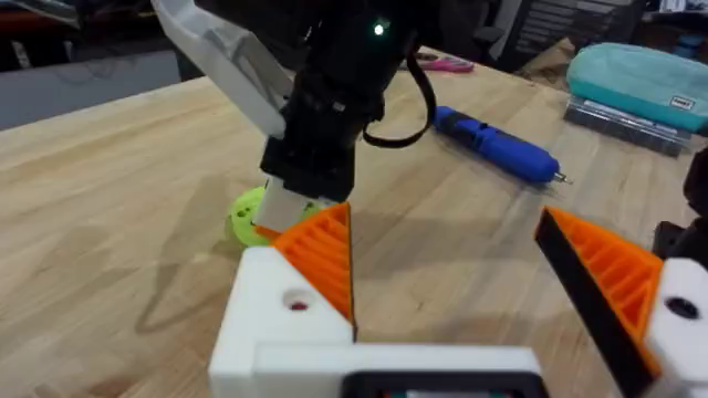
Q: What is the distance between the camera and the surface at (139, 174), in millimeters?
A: Close to 457 mm.
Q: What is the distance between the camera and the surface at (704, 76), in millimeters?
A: Close to 676 mm.
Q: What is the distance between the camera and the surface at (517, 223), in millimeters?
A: Close to 470 mm.
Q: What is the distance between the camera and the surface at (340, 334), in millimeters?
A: Close to 129 mm.
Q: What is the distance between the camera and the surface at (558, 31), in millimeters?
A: Close to 1634 mm.
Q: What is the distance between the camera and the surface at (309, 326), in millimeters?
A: Close to 132 mm.
